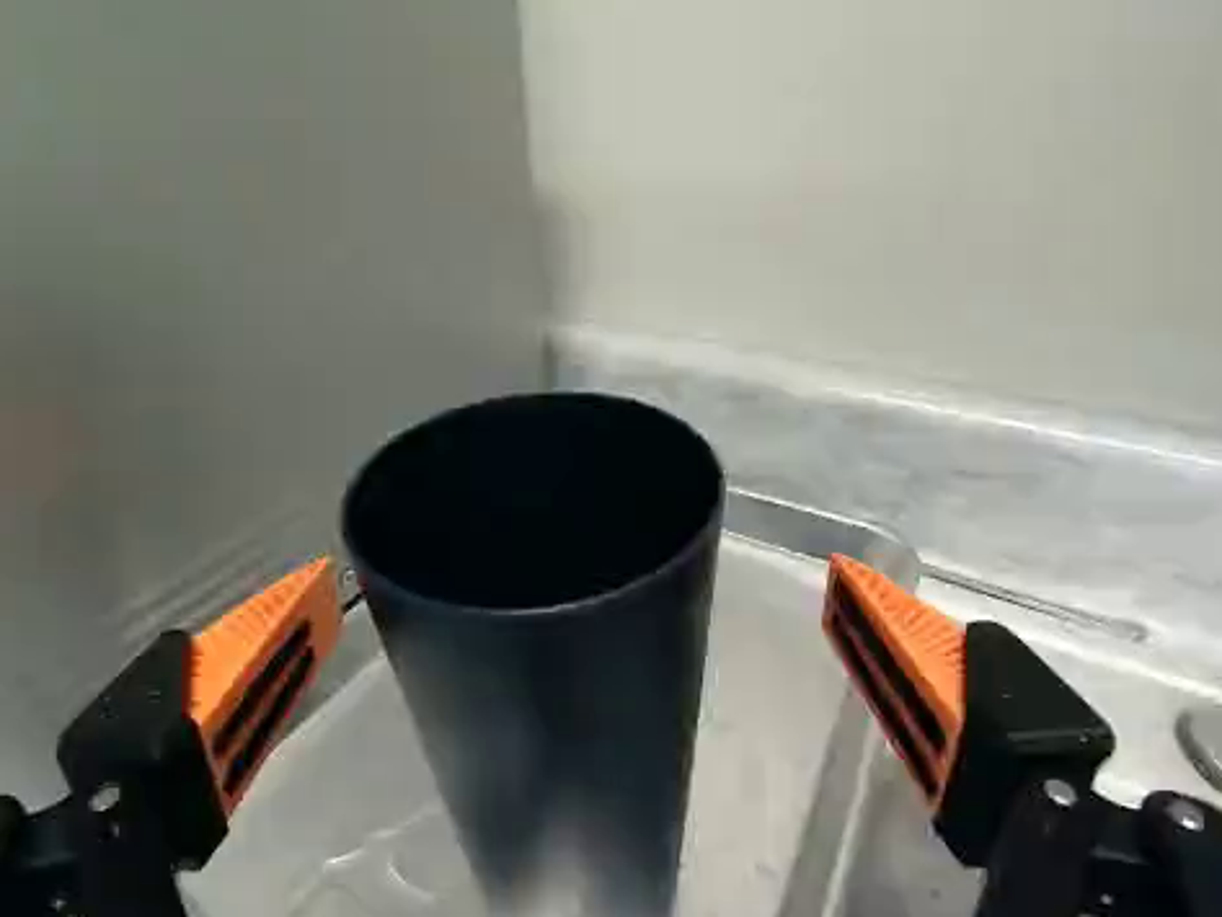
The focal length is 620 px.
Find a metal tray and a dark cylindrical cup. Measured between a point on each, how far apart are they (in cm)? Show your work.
Metal tray: pixel (337, 905), depth ≈ 21.3 cm
Dark cylindrical cup: pixel (533, 535), depth ≈ 19.3 cm
Offset in the image plane ≈ 14.9 cm
Depth offset = 21.3 - 19.3 = 2.0 cm
Distance = sqrt(offset in the image plane^2 + depth offset^2) = sqrt(14.9^2 + 2.0^2) = 15.0 cm
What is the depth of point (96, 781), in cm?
10.0
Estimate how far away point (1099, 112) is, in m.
0.263
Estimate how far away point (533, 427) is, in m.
0.181
